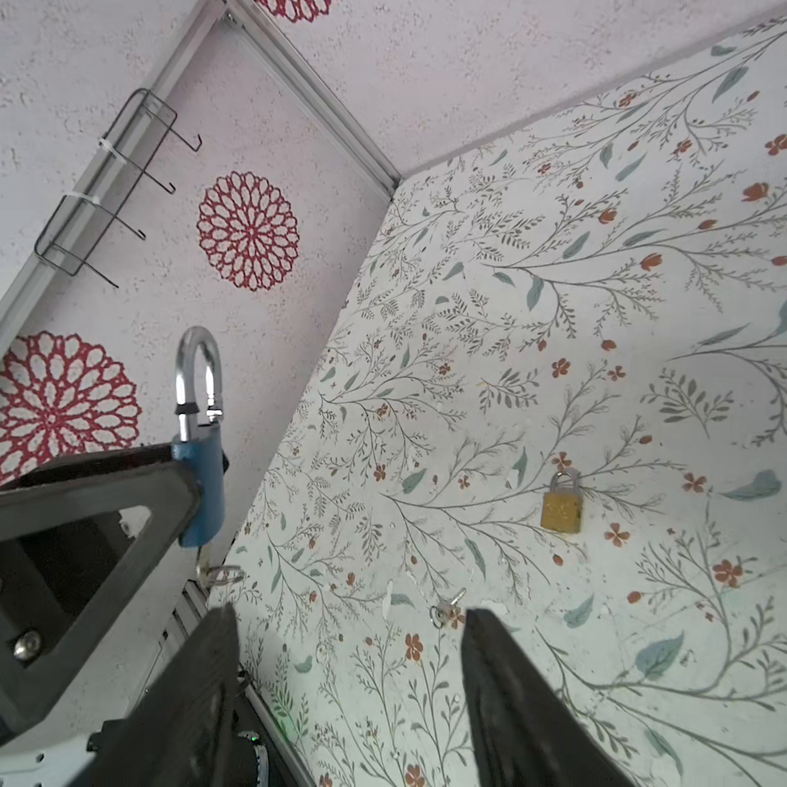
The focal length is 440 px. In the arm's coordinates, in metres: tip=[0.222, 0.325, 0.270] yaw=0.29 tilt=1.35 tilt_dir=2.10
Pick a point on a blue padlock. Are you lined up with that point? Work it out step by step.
Blue padlock: at (195, 446)
Spot straight below the gripper: (715, 749)
Offset right in the image ≈ -0.048 m
Offset up in the image ≈ 0.060 m
Image right, in the arm's axes = (cos(yaw), sin(yaw)) = (cos(0.29), sin(0.29)) = (0.958, 0.286)
Image up, in the arm's axes = (-sin(yaw), cos(yaw)) = (-0.286, 0.958)
Move = offset right × image right + offset up × image up = -0.048 × (0.958, 0.286) + 0.060 × (-0.286, 0.958) = (-0.063, 0.044) m
Goal = tip + move = (0.222, 0.325) + (-0.063, 0.044) = (0.159, 0.369) m
Length of the move = √((-0.063)² + 0.044²) = 0.077 m
Lined up (within 0.02 m)? 0.077 ≥ 0.02, so no
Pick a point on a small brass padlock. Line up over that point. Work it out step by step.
Small brass padlock: at (562, 501)
Spot straight below the gripper: (715, 749)
Offset right in the image ≈ -0.023 m
Offset up in the image ≈ 0.133 m
Image right, in the arm's axes = (cos(yaw), sin(yaw)) = (cos(0.29), sin(0.29)) = (0.958, 0.286)
Image up, in the arm's axes = (-sin(yaw), cos(yaw)) = (-0.286, 0.958)
Move = offset right × image right + offset up × image up = -0.023 × (0.958, 0.286) + 0.133 × (-0.286, 0.958) = (-0.060, 0.121) m
Goal = tip + move = (0.222, 0.325) + (-0.060, 0.121) = (0.162, 0.446) m
Length of the move = √((-0.060)² + 0.121²) = 0.135 m
Already lined up (within 0.02 m)? 0.135 ≥ 0.02, so no
